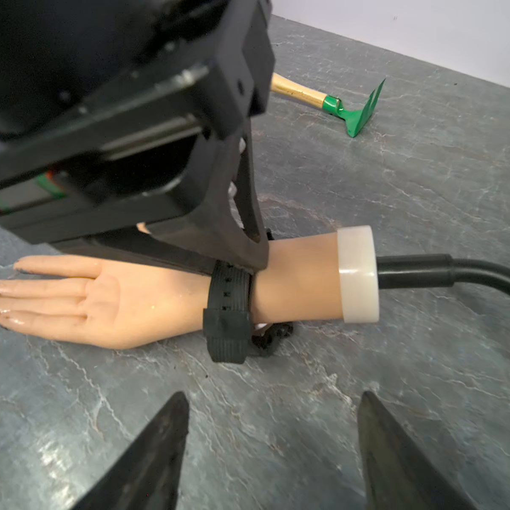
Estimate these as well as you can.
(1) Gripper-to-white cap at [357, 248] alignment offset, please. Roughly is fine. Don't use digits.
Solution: Four centimetres right, then three centimetres up.
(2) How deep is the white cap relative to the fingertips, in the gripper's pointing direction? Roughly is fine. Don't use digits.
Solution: Six centimetres.
